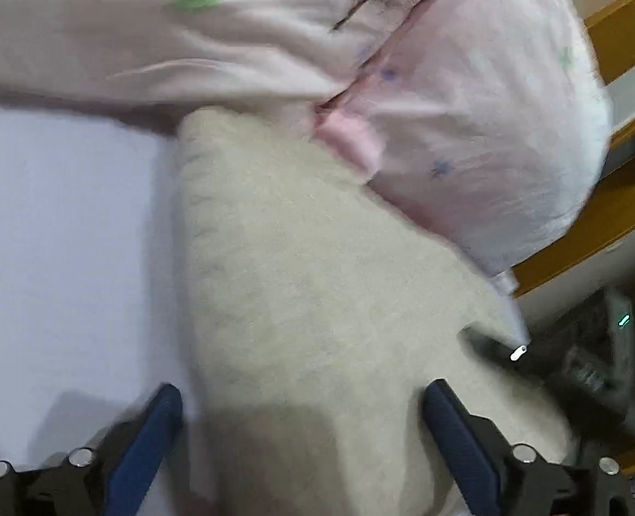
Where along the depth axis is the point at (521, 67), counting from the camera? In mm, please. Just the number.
249
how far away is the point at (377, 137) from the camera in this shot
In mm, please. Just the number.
276
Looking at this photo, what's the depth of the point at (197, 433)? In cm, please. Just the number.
11.0
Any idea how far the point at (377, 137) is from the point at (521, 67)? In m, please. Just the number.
0.178
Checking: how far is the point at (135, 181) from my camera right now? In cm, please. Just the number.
15.5
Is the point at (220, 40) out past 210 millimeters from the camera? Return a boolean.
false
